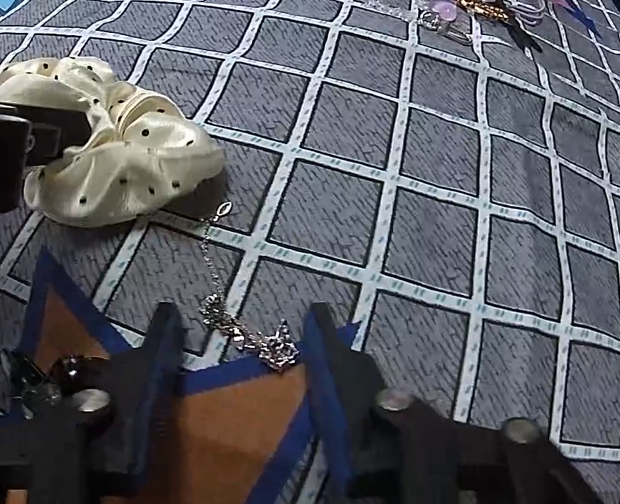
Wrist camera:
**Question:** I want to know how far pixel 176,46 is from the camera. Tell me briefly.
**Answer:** Depth: 0.186m.

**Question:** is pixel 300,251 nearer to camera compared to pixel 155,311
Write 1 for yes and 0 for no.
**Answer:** 0

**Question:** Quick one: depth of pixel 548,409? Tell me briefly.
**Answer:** Approximately 0.130m.

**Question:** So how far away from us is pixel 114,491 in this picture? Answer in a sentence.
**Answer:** It's roughly 0.066m from the lens.

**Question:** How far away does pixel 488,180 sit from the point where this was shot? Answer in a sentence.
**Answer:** It's 0.172m away.

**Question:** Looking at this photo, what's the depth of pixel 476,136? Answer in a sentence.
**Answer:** The depth is 0.182m.

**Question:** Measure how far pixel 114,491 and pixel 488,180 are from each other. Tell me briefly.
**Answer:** About 0.168m apart.

